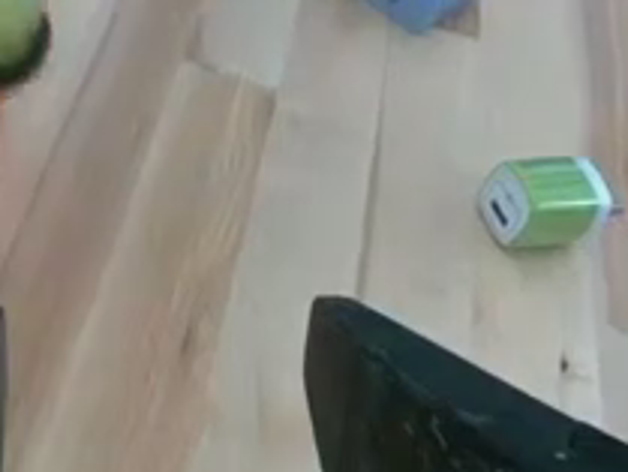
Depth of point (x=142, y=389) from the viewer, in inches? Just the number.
12.3
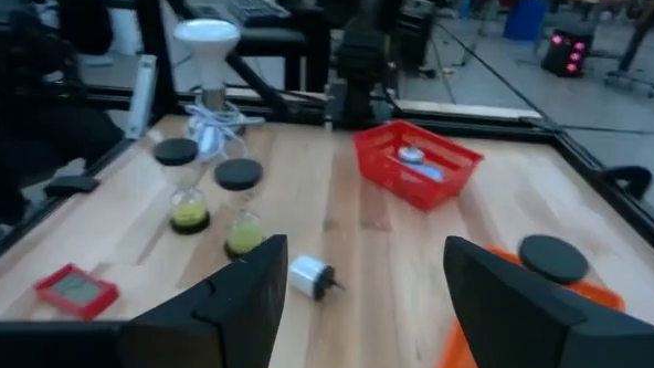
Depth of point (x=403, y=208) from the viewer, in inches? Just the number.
18.5
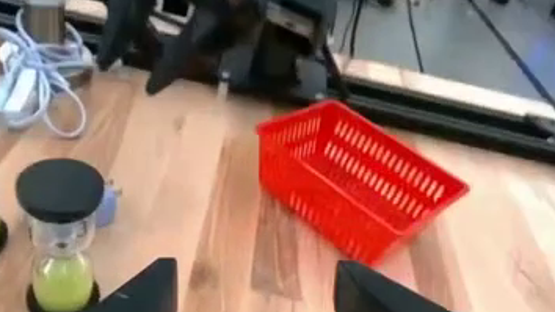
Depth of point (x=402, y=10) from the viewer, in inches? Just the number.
160.1
